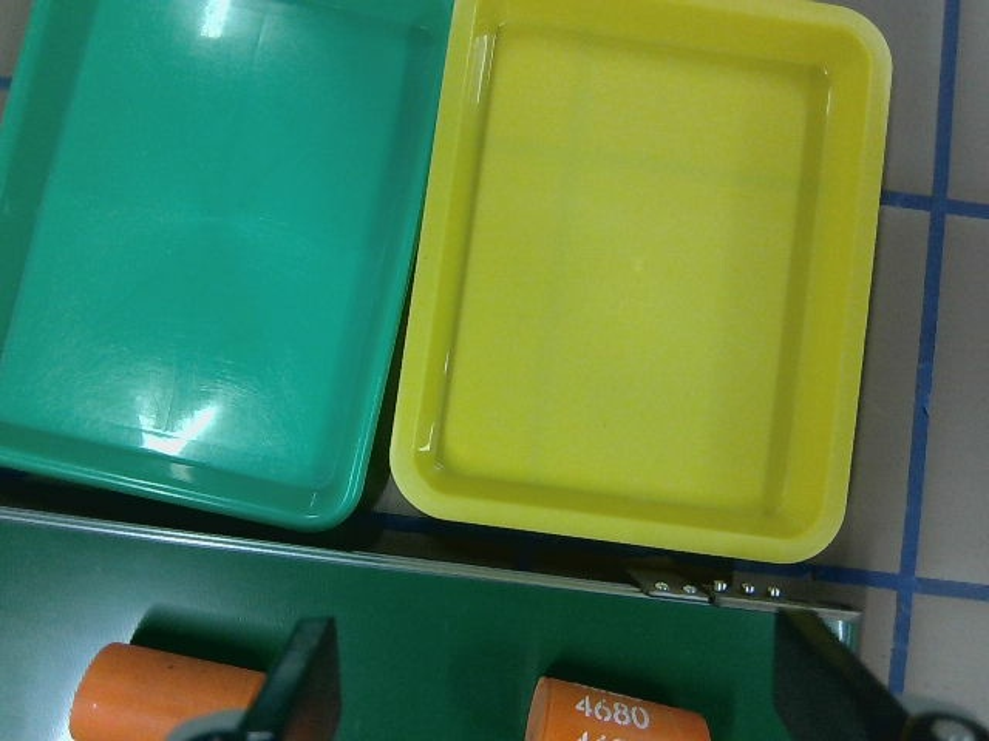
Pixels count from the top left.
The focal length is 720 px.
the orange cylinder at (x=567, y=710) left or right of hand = right
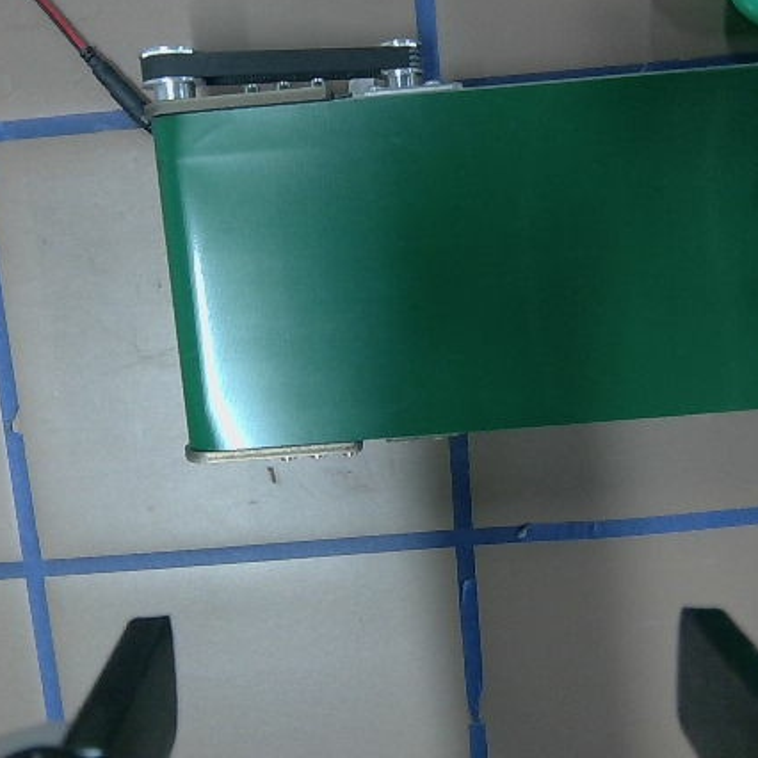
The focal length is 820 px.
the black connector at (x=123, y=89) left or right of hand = left
